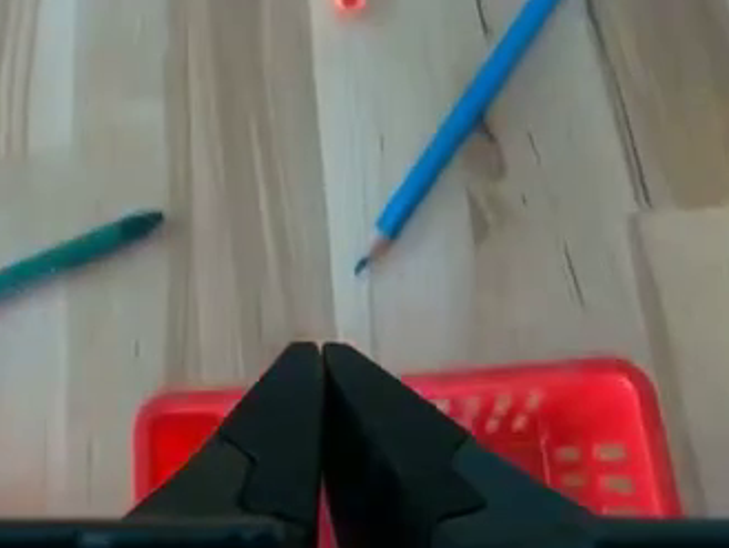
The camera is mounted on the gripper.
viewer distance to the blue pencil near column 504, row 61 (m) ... 0.24
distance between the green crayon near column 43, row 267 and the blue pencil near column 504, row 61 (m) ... 0.16
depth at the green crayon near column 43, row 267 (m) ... 0.23
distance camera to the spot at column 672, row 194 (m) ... 0.23
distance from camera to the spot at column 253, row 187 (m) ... 0.23
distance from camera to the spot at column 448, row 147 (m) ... 0.23
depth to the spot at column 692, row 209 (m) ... 0.22
